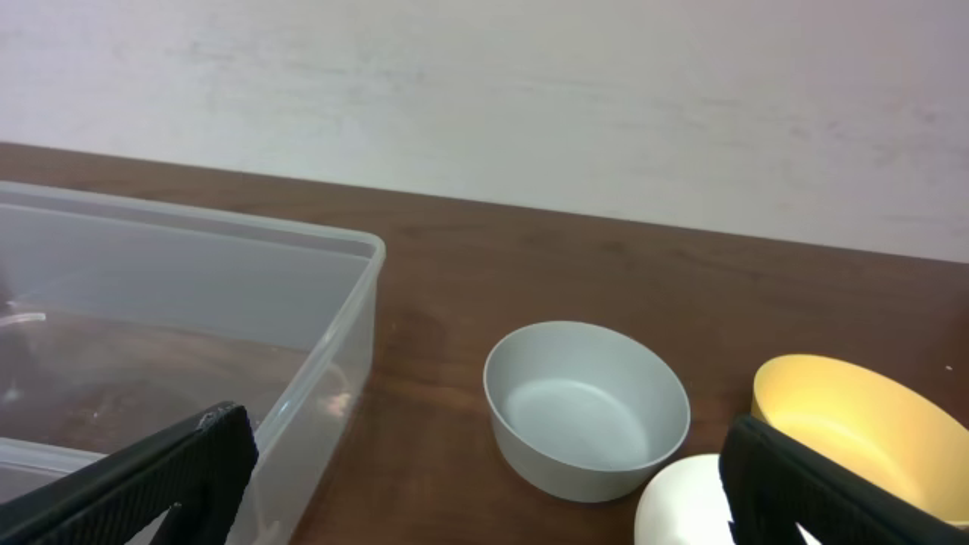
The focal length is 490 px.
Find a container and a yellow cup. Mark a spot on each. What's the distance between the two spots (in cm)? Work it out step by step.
Container: pixel (586, 394), depth ≈ 34.4 cm
Yellow cup: pixel (828, 401), depth ≈ 32.9 cm
Difference across the image ≈ 16.2 cm
Depth difference = 34.4 - 32.9 = 1.5 cm
Total distance = √(difference across the image² + depth difference²) = √(16.2² + 1.5²) = 16.3 cm
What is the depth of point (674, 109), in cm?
52.7
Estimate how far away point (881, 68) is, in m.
0.48
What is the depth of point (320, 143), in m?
0.60
